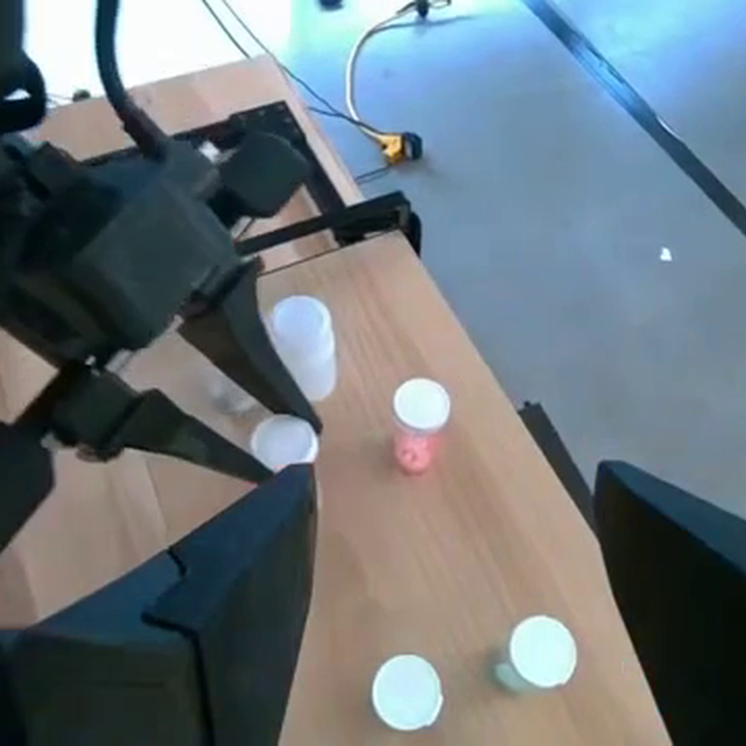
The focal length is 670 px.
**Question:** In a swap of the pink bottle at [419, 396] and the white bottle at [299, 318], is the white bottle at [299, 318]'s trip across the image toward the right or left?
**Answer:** right

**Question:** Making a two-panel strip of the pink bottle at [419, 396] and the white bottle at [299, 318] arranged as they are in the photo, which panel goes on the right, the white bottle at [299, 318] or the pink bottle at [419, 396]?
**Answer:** the pink bottle

